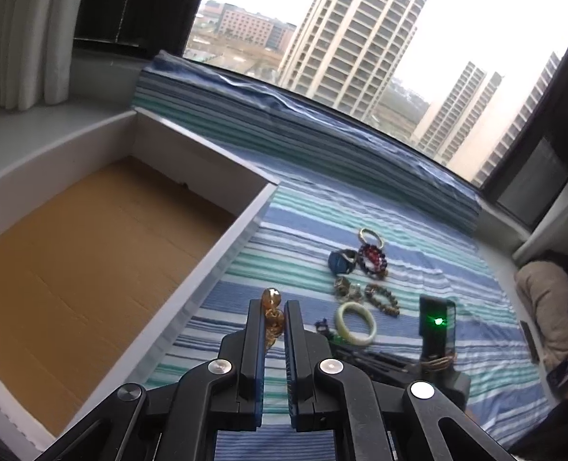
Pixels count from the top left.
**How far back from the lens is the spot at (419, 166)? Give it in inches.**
Looks like 33.7 in.

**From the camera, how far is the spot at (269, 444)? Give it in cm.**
Roughly 27.2 cm from the viewpoint.

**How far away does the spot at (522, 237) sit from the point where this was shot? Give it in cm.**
It's roughly 111.0 cm from the lens.

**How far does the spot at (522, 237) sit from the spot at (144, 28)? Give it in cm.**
Straight line: 175.9 cm.

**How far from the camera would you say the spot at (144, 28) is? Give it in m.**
Depth: 0.625 m.

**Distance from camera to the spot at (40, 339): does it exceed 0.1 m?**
yep

